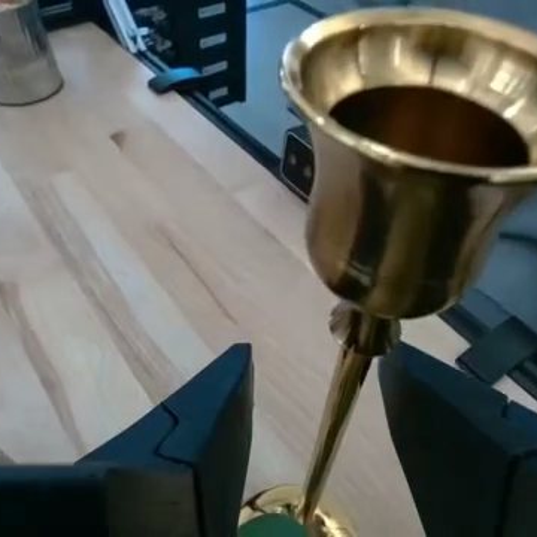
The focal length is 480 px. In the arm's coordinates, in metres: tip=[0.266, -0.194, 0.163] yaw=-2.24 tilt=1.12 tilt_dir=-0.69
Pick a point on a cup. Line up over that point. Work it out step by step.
Cup: pixel (452, 149)
Going straight down, the gripper lands: below the image
Error right in the image: about 0.018 m
Error up in the image: about 0.004 m
Image right, in the arm's axes = (cos(yaw), sin(yaw)) = (cos(-2.24), sin(-2.24)) = (-0.620, -0.784)
Image up, in the arm's axes = (-sin(yaw), cos(yaw)) = (0.784, -0.620)
Move = error right * image right + error up * image up = 0.018 * (-0.620, -0.784) + 0.004 * (0.784, -0.620) = (-0.008, -0.017) m
Target = tip + move = (0.266, -0.194) + (-0.008, -0.017) = (0.258, -0.211) m
Distance to move = sqrt((-0.008)^2 + (-0.017)^2) = 0.019 m
Lined up already (within 0.02 m)? 0.019 < 0.02, so yes
